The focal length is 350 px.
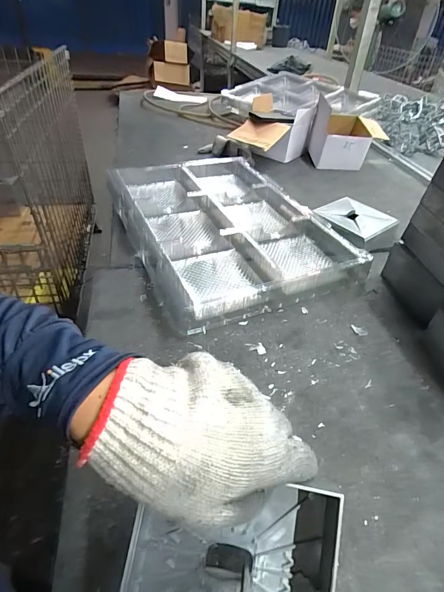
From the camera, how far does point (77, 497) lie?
324mm

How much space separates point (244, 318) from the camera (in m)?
0.501

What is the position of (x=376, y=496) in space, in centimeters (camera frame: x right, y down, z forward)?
(14.6, 18.9, 33.9)

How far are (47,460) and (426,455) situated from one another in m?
1.071

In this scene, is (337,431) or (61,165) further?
(61,165)

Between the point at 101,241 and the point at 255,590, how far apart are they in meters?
1.928

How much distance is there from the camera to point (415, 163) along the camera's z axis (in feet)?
3.255

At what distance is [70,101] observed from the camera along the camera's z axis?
164.2cm

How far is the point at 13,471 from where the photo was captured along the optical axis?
1063 mm

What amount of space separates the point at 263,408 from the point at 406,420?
255 mm

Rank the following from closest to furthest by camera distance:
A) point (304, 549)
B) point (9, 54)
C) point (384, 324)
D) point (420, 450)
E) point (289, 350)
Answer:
point (304, 549) → point (420, 450) → point (289, 350) → point (384, 324) → point (9, 54)

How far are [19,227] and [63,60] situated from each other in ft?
2.623

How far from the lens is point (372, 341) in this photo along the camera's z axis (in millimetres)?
489

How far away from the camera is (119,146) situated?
3.522 ft

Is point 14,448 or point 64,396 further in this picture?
point 14,448

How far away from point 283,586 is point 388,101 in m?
1.719

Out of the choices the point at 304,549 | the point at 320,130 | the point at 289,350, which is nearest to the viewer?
the point at 304,549

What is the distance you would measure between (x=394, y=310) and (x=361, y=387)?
17.4 cm

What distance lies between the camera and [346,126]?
3.088ft

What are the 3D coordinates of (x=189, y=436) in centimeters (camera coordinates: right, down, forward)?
(-1.9, 8.1, 21.1)

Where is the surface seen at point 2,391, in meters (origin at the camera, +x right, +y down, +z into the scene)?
(-0.150, 0.065, 0.249)

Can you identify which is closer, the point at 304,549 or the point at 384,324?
the point at 304,549

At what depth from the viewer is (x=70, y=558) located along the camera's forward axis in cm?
29.1
